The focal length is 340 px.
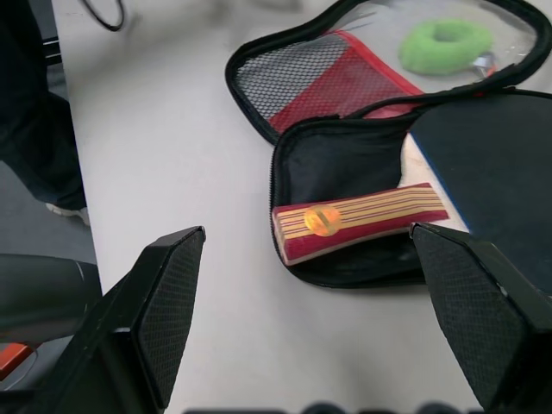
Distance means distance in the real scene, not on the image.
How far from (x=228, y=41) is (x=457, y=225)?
0.867 ft

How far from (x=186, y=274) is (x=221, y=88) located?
0.801 feet

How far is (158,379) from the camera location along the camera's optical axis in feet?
0.220

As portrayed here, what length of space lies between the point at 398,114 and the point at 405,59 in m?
0.082

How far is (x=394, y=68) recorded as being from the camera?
299 mm

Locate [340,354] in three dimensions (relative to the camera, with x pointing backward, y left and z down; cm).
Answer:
(-18.3, -3.7, 8.0)

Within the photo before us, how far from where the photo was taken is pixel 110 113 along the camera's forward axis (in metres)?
0.288

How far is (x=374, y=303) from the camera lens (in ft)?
0.644

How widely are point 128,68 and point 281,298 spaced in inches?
10.25

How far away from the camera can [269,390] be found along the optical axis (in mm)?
176

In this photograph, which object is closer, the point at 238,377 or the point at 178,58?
the point at 238,377

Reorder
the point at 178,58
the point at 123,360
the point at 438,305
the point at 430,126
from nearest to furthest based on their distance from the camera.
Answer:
the point at 123,360, the point at 438,305, the point at 430,126, the point at 178,58

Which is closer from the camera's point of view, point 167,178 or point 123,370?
point 123,370

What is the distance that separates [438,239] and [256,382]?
132 mm

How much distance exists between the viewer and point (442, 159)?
22.9cm

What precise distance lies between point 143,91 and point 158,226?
0.141 m

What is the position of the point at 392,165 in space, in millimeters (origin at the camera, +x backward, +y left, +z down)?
(-234, -84, -29)

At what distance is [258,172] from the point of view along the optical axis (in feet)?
0.814

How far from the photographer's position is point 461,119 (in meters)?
0.245

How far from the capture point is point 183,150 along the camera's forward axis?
0.261 meters

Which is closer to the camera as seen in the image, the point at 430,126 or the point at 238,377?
the point at 238,377

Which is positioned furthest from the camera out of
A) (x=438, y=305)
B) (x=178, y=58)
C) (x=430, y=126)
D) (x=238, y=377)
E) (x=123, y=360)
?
(x=178, y=58)

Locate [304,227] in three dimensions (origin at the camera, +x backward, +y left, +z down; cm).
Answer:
(-18.6, -1.8, 1.1)
